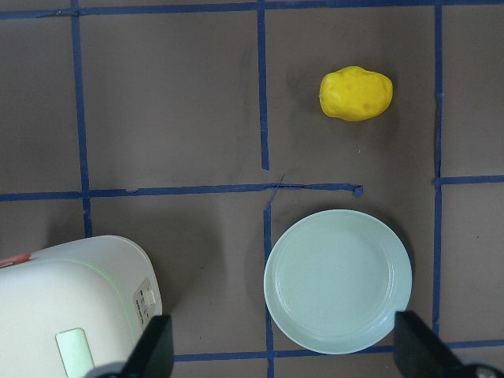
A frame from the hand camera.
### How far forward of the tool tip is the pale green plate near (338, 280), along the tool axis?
It's 332 millimeters.

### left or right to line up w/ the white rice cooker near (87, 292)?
Left.

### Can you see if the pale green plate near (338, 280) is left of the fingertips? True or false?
False

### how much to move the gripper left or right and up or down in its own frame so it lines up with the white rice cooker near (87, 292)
It's 161 millimeters to the left and 49 millimeters down.

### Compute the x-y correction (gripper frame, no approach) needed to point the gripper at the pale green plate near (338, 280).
To line the gripper up with the pale green plate near (338, 280) in its own frame, it should move 102 millimeters to the right and 99 millimeters down.

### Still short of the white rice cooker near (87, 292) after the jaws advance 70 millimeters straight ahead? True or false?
True

